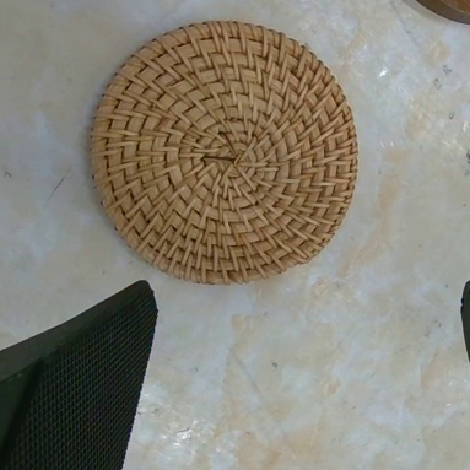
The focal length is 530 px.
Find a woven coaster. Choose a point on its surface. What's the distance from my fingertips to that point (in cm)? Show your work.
Where the fingertips would meet: pixel (308, 296), depth ≈ 14.9 cm
Woven coaster: pixel (225, 138), depth ≈ 19.5 cm
Ahead = object depth - fingertip depth = 19.5 - 14.9 = 4.6 cm
Right of the fingertips ≈ -3.0 cm
Down from the fingertips ≈ -5.2 cm
Total distance = sqrt(ahead^2 + right^2 + down^2) = sqrt(4.6^2 + (-3.0)^2 + (-5.2)^2) = 7.6 cm
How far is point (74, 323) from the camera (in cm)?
11.0
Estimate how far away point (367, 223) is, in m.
0.22
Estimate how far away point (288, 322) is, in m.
0.22
